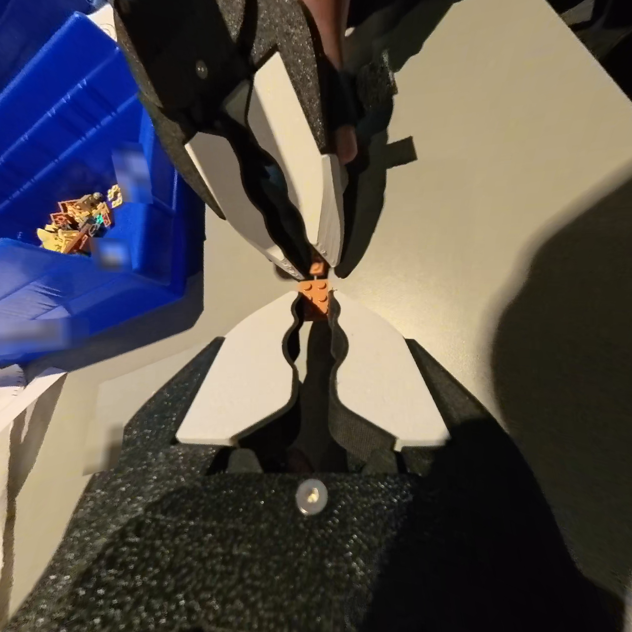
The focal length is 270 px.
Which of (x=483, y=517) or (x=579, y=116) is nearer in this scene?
(x=483, y=517)

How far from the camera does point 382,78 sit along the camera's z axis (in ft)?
0.44

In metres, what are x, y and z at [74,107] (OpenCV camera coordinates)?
(-0.221, -0.191, 0.243)

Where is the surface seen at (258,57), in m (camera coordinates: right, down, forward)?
(-0.024, -0.107, 0.110)

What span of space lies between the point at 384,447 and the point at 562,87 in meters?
0.20

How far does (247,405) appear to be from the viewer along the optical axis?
0.230 feet

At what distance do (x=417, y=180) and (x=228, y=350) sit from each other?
5.80 inches

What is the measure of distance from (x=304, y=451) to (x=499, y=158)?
0.617 feet

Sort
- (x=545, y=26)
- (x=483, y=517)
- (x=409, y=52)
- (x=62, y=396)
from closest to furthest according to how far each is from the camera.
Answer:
(x=483, y=517), (x=545, y=26), (x=409, y=52), (x=62, y=396)

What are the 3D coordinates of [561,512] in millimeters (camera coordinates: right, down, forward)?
(89, 71, 96)

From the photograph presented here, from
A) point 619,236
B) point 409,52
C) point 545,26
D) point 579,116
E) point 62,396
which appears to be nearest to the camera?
point 619,236

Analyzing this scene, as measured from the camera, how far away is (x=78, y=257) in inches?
5.54

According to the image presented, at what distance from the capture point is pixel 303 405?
0.486 feet

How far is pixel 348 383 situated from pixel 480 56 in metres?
0.22

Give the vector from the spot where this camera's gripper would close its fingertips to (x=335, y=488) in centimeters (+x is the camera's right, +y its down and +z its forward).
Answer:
(0.5, 4.3, -9.3)

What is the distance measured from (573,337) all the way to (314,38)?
158mm

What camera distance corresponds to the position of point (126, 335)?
0.23 meters

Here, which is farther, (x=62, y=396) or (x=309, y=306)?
(x=62, y=396)

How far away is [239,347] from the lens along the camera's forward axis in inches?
3.53

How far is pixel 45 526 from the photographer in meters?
0.20

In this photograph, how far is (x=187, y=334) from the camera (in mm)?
201

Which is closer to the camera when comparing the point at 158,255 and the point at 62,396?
the point at 158,255

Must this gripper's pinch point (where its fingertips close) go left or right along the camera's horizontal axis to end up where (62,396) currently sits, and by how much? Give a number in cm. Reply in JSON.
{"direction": "left", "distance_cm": 23.3}

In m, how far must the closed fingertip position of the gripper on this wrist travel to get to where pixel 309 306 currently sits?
0.006

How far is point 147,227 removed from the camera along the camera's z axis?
17.9 cm

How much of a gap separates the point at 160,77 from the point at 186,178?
1.65 inches

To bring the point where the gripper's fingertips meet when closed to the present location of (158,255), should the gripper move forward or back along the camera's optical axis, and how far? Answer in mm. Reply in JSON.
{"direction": "forward", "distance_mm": 38}
